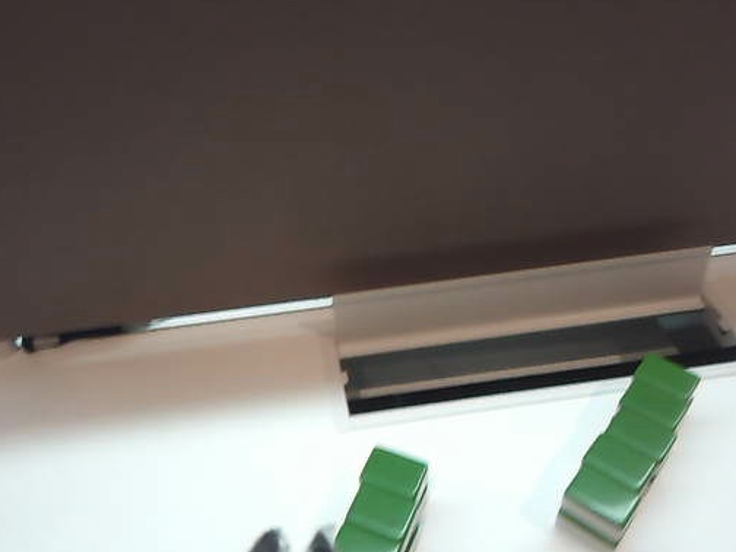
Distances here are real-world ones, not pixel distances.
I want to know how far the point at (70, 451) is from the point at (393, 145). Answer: Roughly 0.374 m.
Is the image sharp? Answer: No, it's somewhat blurry.
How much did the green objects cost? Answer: Can't tell from the photo.
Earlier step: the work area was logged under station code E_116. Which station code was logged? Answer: The logged station code was E_116.
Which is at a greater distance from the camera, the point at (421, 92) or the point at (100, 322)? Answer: The point at (100, 322).
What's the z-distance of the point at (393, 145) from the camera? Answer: Roughly 0.540 m.
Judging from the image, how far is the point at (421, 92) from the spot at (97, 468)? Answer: Roughly 0.401 m.
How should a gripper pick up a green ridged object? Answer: Grip it gently across its narrow sides and lift it straight up.
